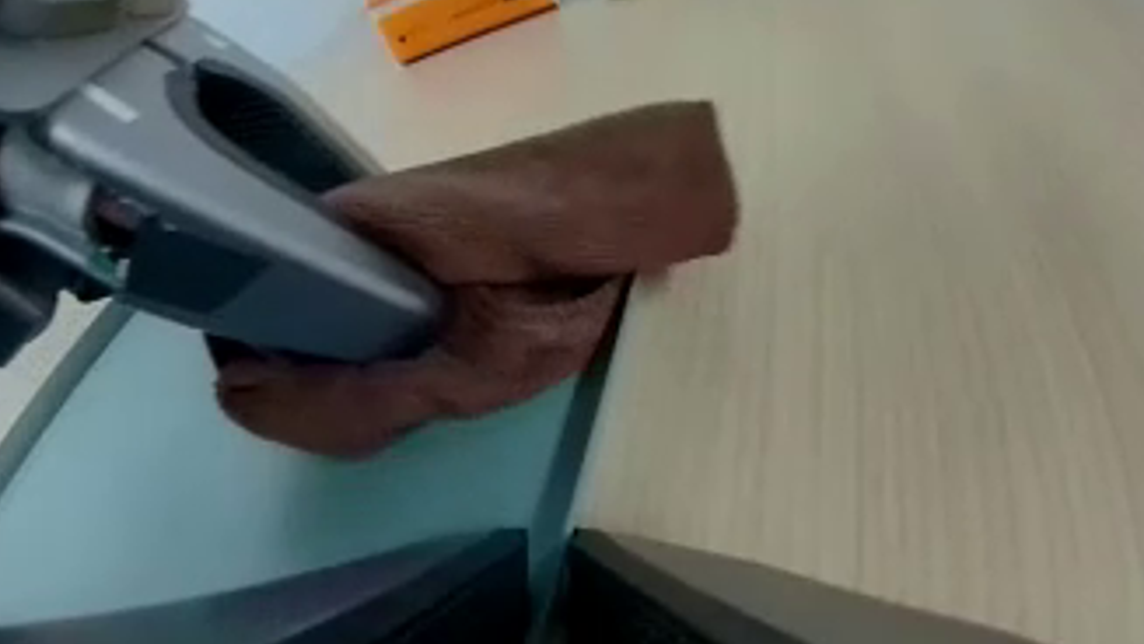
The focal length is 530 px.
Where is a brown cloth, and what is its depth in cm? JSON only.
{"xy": [533, 232], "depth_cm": 12.7}
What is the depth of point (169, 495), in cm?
16.5
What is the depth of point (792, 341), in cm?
13.6
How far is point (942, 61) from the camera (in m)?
0.20
